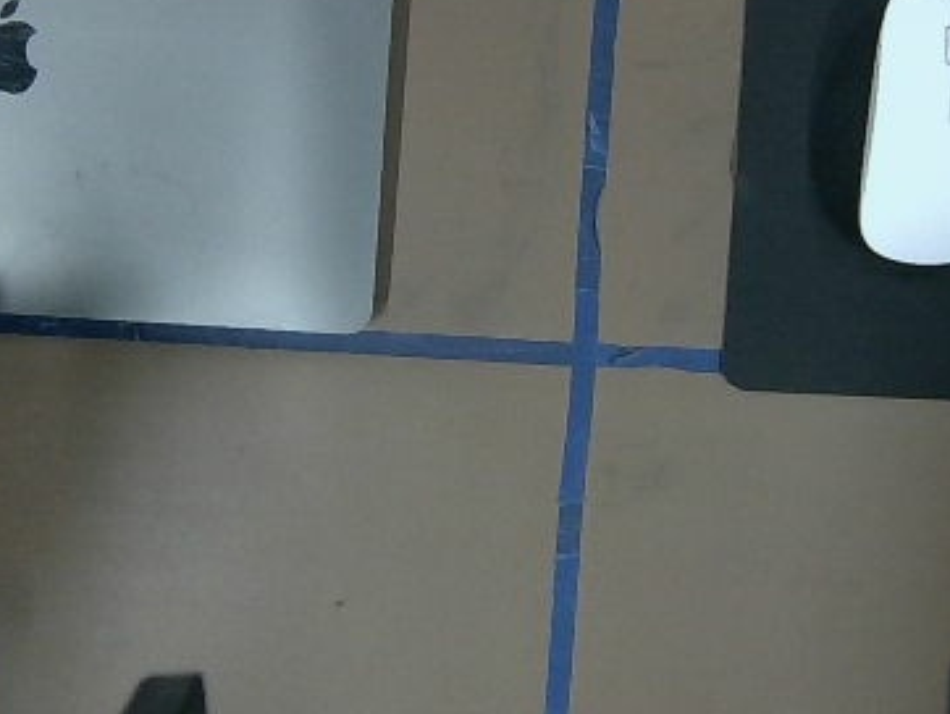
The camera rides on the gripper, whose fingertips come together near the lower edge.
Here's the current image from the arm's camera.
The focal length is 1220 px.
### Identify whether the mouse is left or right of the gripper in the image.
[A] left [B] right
B

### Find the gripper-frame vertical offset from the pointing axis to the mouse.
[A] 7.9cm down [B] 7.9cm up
B

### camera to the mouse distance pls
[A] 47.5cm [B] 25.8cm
A

